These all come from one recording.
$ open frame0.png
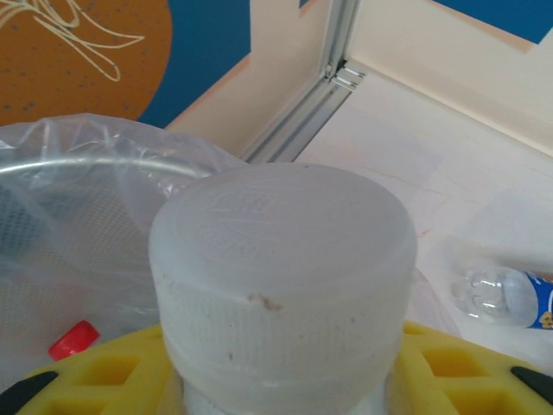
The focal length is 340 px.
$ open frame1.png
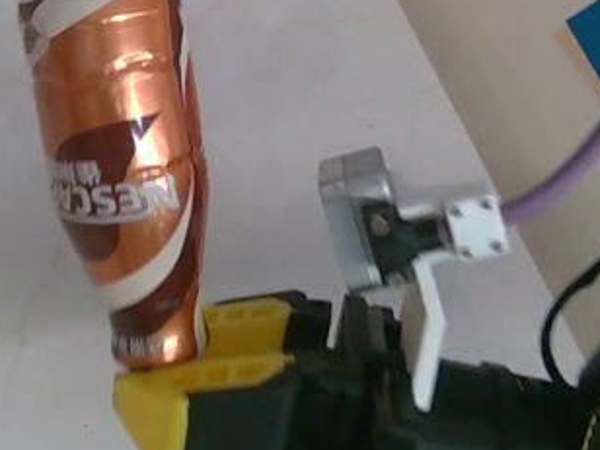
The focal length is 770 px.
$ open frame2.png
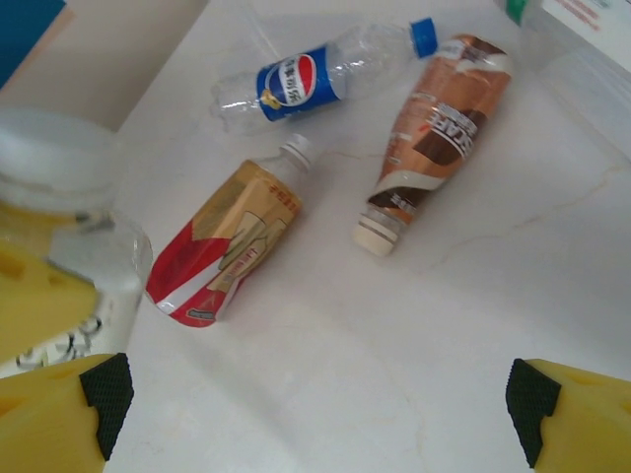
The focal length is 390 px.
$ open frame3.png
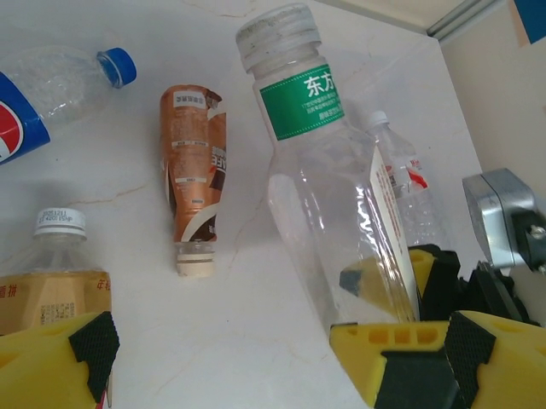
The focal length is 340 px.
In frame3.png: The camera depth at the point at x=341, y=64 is 0.504 m.
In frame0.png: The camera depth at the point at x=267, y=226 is 0.062 m.
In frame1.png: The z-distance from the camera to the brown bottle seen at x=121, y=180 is 0.233 m.
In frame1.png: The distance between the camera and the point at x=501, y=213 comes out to 0.244 m.
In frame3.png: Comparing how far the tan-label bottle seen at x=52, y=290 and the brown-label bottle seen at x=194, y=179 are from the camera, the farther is the brown-label bottle.
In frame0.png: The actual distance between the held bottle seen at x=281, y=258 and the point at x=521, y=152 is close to 0.605 m.
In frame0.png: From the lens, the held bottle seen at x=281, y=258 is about 0.054 m away.
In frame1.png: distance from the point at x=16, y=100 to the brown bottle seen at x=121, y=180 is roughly 0.278 m
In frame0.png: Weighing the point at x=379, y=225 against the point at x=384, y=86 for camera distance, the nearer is the point at x=379, y=225.
